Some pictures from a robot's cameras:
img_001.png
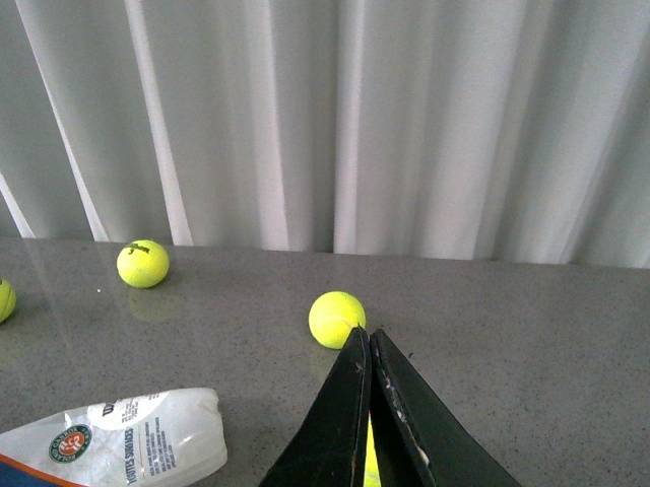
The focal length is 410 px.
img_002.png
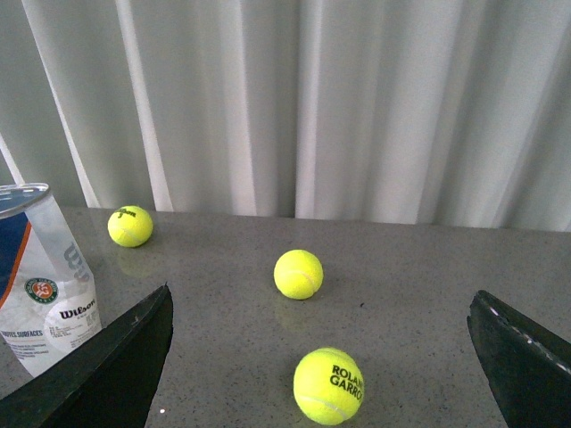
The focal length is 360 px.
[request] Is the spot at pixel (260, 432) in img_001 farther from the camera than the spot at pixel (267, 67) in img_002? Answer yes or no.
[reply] No
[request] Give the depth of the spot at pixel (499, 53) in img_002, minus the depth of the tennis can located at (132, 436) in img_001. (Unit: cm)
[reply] 22.7 cm
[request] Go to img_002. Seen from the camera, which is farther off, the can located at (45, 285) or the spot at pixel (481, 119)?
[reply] The spot at pixel (481, 119)
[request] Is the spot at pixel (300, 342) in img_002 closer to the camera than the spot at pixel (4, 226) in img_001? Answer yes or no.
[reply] Yes
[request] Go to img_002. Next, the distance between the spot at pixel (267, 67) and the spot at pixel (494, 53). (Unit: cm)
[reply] About 35.4 cm
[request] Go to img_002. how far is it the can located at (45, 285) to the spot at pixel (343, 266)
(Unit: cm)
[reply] About 40.0 cm
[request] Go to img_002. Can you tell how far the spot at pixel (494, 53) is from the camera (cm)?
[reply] About 54.6 cm
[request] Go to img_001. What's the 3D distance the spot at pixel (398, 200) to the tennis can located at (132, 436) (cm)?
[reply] About 49.2 cm
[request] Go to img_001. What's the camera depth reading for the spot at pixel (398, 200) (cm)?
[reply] About 65.7 cm
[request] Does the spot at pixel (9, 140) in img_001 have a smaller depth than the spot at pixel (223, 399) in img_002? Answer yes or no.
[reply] No
